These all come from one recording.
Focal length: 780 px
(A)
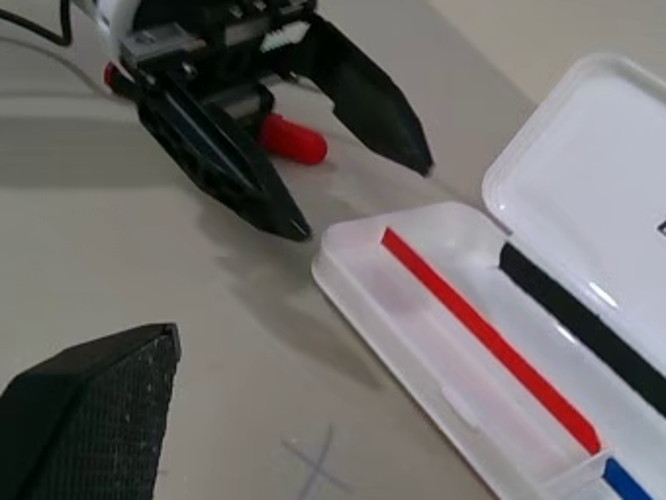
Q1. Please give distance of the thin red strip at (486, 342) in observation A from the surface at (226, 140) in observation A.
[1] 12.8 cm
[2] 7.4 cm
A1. [1]

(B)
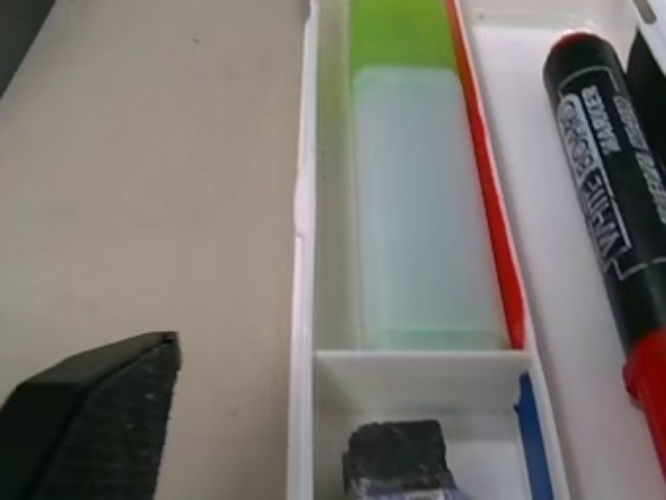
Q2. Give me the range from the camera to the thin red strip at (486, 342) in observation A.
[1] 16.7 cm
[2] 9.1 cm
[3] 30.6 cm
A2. [3]

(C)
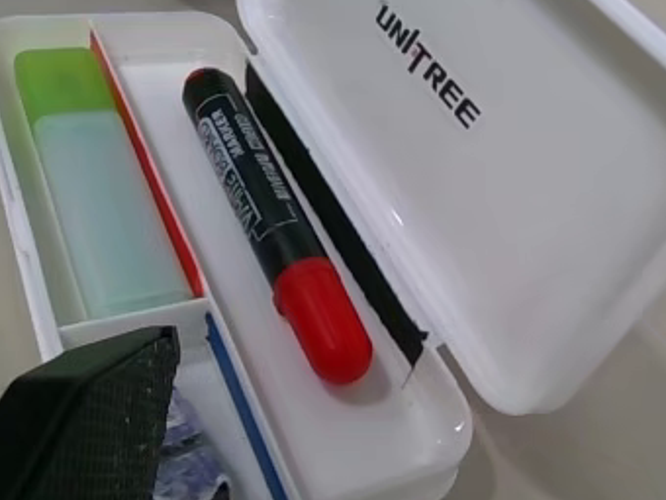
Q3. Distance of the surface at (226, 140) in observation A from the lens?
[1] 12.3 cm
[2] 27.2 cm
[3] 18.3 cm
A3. [2]

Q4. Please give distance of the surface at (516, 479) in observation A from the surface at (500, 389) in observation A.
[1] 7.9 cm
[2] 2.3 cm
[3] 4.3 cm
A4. [3]

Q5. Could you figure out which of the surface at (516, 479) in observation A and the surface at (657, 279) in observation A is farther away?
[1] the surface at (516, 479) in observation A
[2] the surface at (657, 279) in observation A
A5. [2]

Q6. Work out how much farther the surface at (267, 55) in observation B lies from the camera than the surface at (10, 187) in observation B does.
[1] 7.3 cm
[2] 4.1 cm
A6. [2]

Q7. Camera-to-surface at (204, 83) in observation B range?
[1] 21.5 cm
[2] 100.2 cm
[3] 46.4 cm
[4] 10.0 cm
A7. [1]

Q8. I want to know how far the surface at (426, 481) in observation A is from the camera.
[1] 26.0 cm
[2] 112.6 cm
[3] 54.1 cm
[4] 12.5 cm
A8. [1]

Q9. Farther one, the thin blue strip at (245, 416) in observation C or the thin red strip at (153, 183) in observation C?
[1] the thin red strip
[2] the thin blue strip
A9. [1]

